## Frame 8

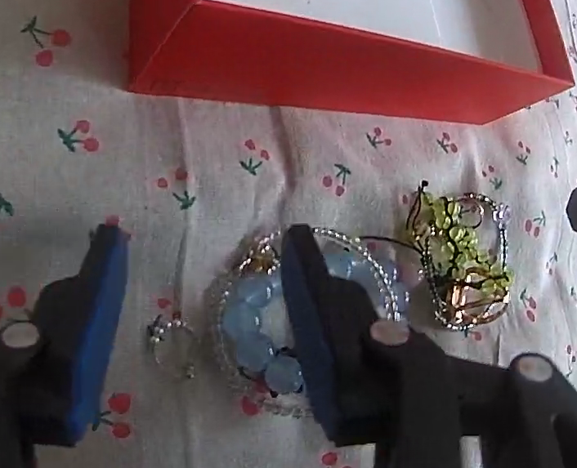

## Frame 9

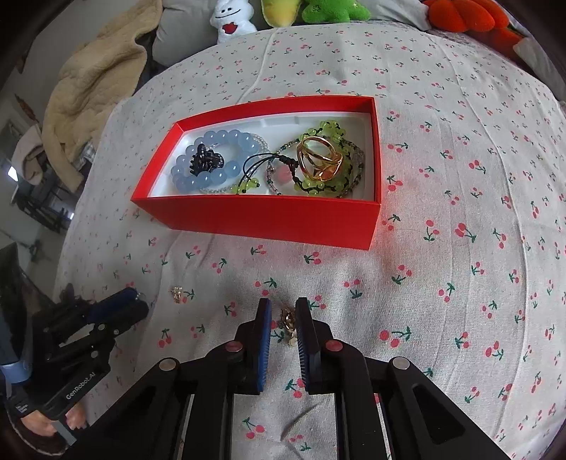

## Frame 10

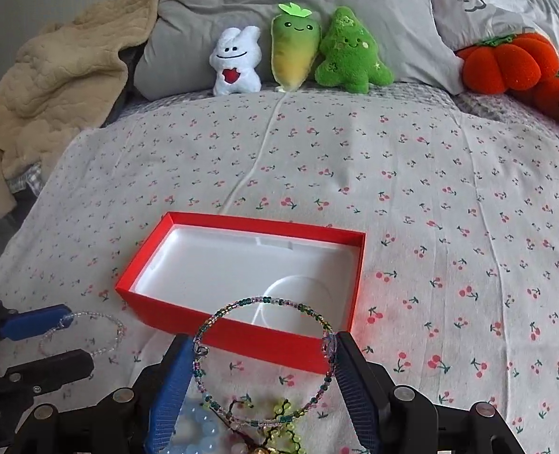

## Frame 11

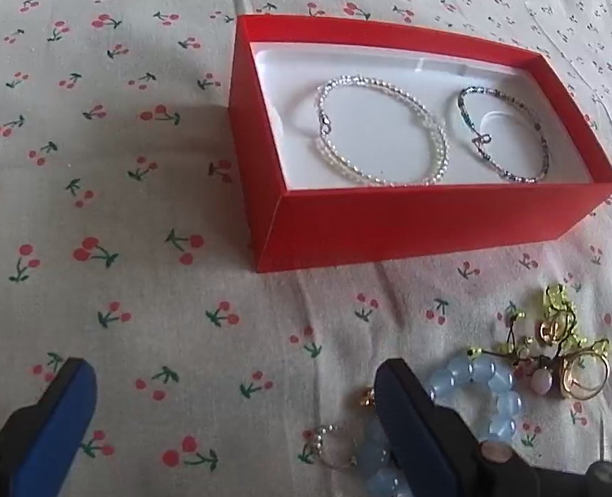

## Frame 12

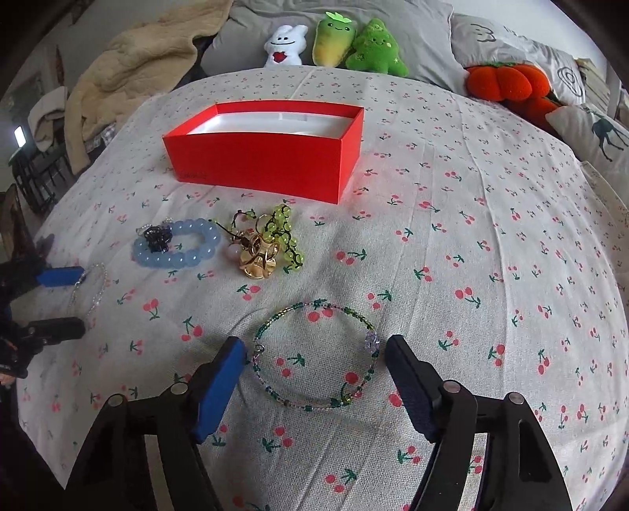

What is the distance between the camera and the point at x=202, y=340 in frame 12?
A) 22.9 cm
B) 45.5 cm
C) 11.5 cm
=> C
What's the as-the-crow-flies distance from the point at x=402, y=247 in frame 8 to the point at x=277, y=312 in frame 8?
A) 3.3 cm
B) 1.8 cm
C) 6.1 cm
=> C
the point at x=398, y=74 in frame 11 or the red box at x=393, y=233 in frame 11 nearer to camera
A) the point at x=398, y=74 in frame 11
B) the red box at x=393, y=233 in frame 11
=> B
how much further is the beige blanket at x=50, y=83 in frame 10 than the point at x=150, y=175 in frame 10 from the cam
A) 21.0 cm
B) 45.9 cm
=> A
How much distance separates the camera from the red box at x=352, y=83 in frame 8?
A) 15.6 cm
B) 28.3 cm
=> A
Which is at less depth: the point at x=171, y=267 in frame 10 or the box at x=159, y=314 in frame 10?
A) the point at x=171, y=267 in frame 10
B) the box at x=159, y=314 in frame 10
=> B
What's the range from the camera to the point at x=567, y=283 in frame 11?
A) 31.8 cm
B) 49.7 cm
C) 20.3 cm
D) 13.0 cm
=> C
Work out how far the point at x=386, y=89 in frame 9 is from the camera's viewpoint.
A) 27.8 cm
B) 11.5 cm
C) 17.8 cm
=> C
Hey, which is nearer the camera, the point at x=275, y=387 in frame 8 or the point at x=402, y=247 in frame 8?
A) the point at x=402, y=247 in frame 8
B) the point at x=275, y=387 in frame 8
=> B
